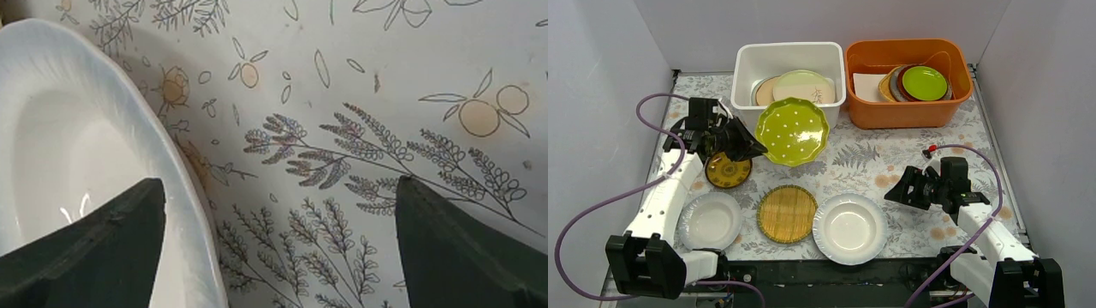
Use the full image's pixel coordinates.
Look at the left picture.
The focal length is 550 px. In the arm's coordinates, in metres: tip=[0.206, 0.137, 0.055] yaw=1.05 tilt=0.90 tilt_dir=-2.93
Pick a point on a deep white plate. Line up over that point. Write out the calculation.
Deep white plate: pixel (72, 149)
Where the gripper would land: (368, 152)
Gap right in the picture: about -0.170 m
Gap up in the picture: about -0.029 m
Picture right, in the arm's axes = (cos(yaw), sin(yaw)) = (cos(1.05), sin(1.05)) = (0.498, 0.867)
Picture up, in the arm's axes = (-sin(yaw), cos(yaw)) = (-0.867, 0.498)
Move = gap right * picture right + gap up * picture up = -0.170 * (0.498, 0.867) + (-0.029) * (-0.867, 0.498) = (-0.060, -0.162) m
New position = tip + move = (0.206, 0.137) + (-0.060, -0.162) = (0.146, -0.025) m
Distance to move = sqrt((-0.060)^2 + (-0.162)^2) = 0.173 m
Lined up already (within 0.02 m)? 0.173 >= 0.02, so no
